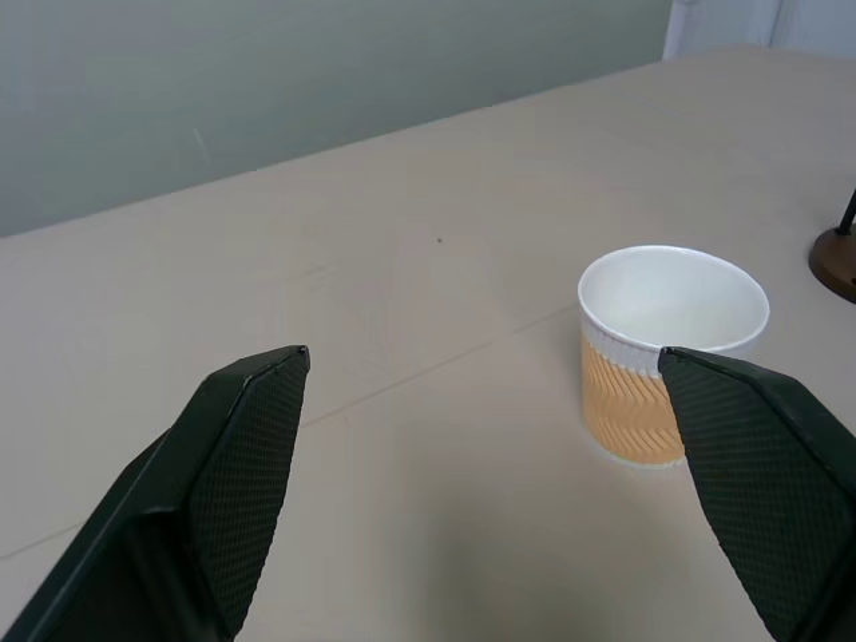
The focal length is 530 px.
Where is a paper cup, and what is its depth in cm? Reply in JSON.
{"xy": [649, 297], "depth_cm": 25.5}
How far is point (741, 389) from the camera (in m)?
0.077
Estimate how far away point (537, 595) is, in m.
0.218
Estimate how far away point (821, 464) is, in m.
0.062
